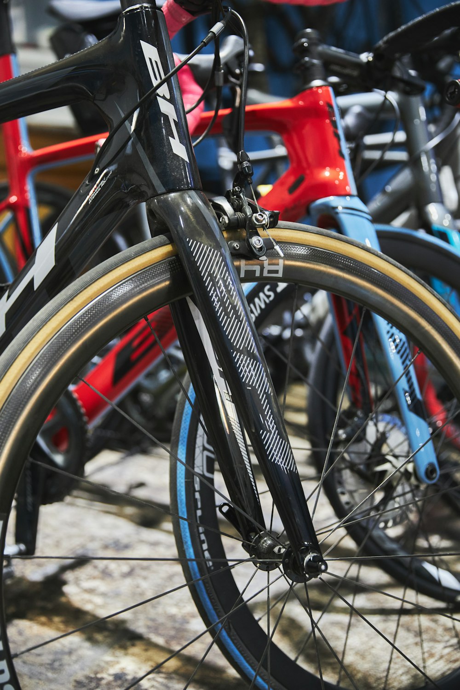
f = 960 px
Let me know the length of the blue bicycle fork.

37.0 centimetres

From the camera, how far is the blue bicycle fork?

119.5 centimetres

